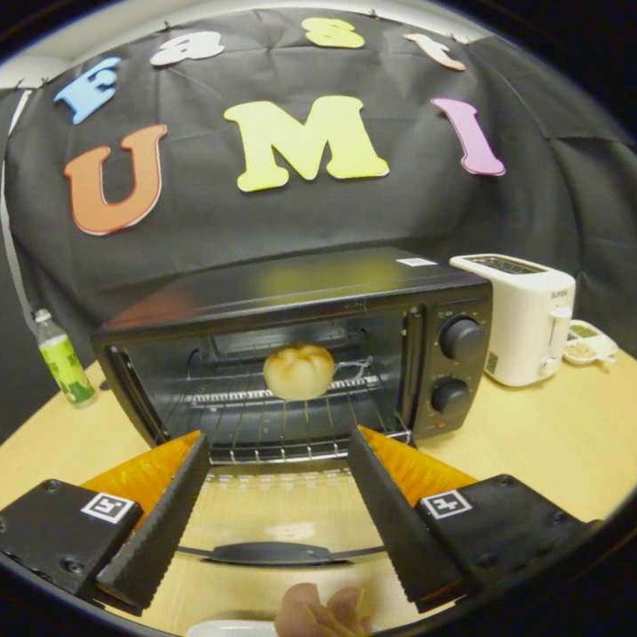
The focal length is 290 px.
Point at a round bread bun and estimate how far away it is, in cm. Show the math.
Location: (300, 365)
Edge pixels: (264, 372), (333, 372)
Span in pixels = 333 - 264 = 69 px
Real span ~ 6.4 cm
Depth = focal length * real span / span in pixels = 290 * 6.4 / 69 = 26.9 cm
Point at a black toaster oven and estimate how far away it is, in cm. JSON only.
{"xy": [390, 308], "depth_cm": 17.9}
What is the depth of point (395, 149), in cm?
50.2
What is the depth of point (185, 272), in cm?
59.8
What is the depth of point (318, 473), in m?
0.244
